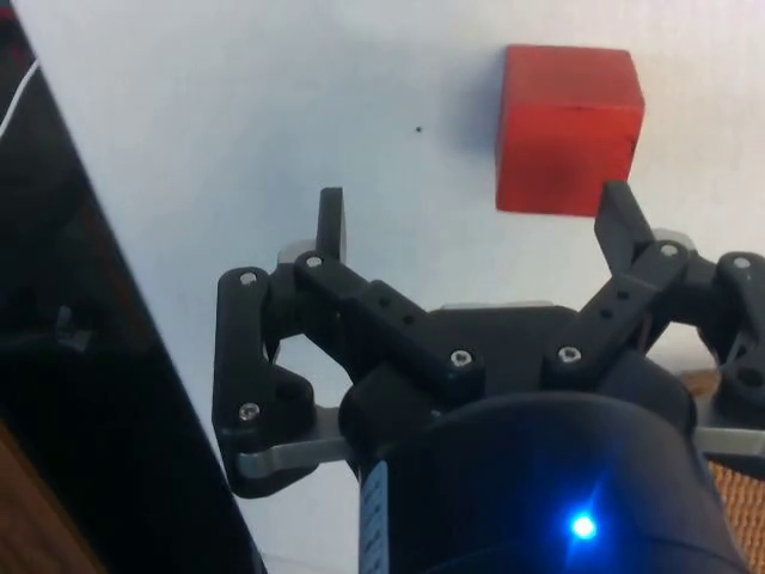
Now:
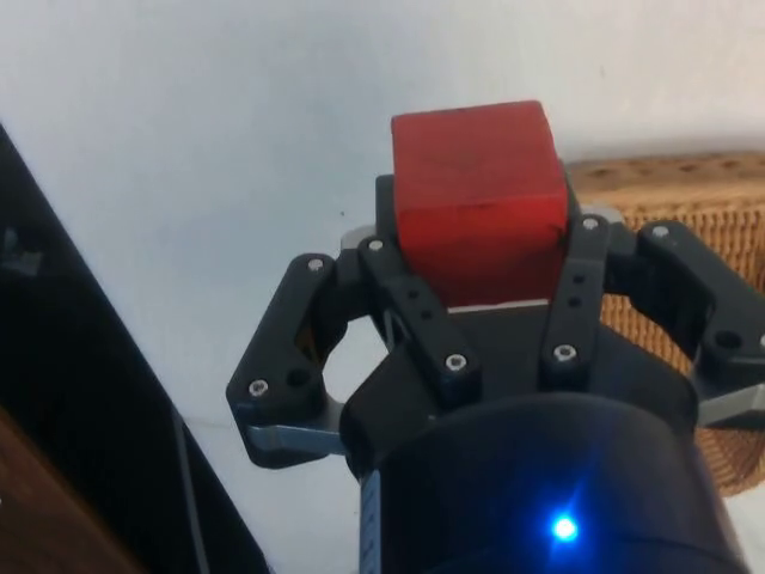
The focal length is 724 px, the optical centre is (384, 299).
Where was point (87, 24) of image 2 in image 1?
[250, 227]
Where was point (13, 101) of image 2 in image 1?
[162, 282]
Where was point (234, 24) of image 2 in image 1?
[391, 236]
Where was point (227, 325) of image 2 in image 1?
[325, 482]
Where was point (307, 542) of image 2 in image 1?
out of view
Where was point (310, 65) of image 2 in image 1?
[456, 272]
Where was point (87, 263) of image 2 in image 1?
[200, 419]
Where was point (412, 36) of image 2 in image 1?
[561, 256]
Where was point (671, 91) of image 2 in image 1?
out of view
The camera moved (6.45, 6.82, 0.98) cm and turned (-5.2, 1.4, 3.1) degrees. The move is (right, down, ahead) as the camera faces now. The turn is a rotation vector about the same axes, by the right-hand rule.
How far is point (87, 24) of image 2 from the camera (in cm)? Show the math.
Same point in image 1: (250, 227)
Lens distortion: small
Without the rotation = (250, 227) rotated by (5.2, -1.4, -3.1) degrees = (224, 167)
Shift in y = 167 - 24 = 143 px
Pixels from centre = 167 - 299 = -132 px
Depth = (focal length × move down - pixels from centre × move ahead) / shift = (724 × 6.82 - (-132) × 0.98) / 143 = (4937.68 - (-129.36)) / 143 = 5067.04 / 143 = 35.4 cm
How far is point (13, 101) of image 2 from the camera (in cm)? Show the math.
Same point in image 1: (162, 282)
Lens distortion: small
Without the rotation = (162, 282) rotated by (5.2, -1.4, -3.1) degrees = (139, 228)
Shift in y = 228 - 101 = 127 px
Pixels from centre = 228 - 299 = -71 px
Depth = (focal length × move down - pixels from centre × move ahead) / shift = (724 × 6.82 - (-71) × 0.98) / 127 = (4937.68 - (-69.58)) / 127 = 5007.26 / 127 = 39.4 cm
